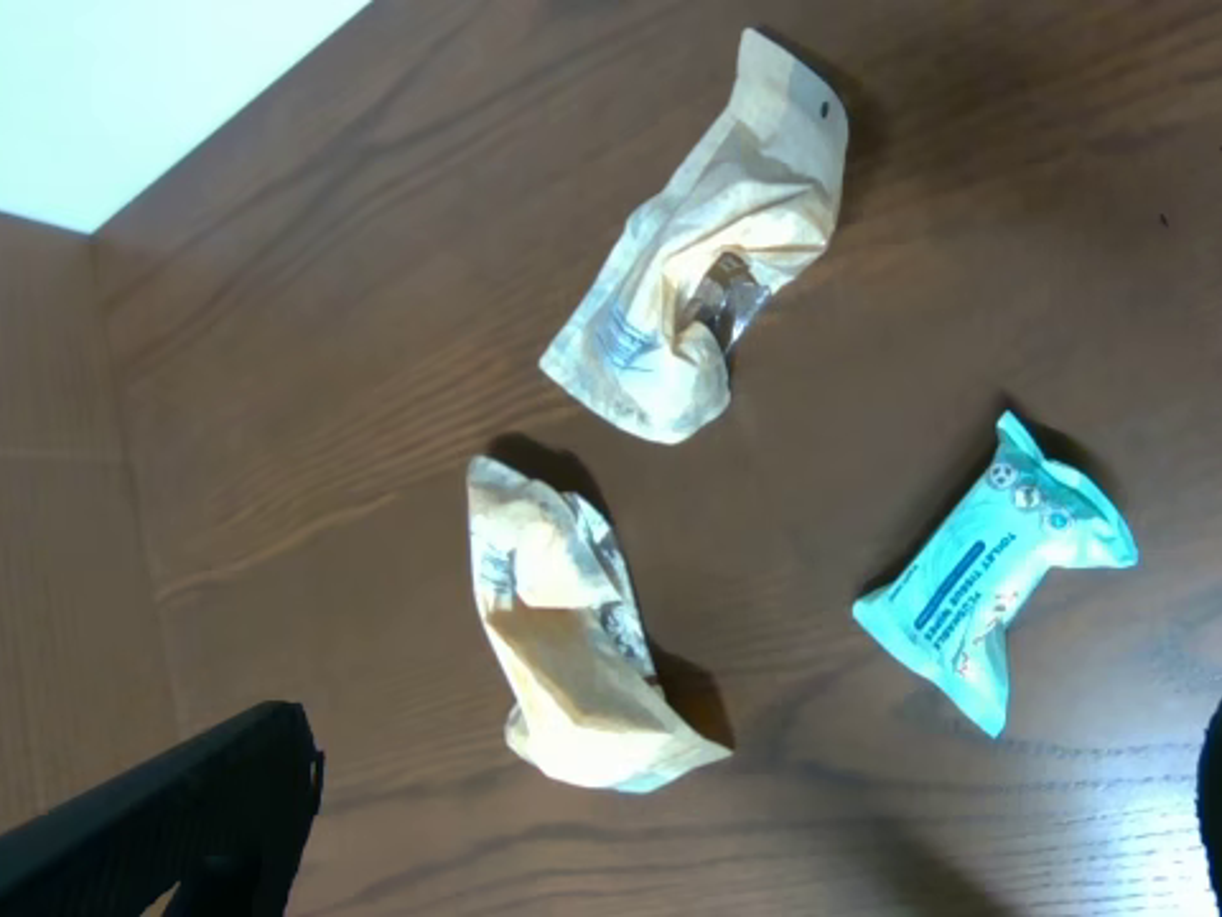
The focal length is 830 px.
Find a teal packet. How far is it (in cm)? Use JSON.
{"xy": [1037, 520], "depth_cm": 34.4}
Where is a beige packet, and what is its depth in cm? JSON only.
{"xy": [594, 727], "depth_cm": 42.6}
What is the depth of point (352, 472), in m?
0.587
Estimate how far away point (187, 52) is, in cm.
59.5
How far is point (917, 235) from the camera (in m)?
0.417
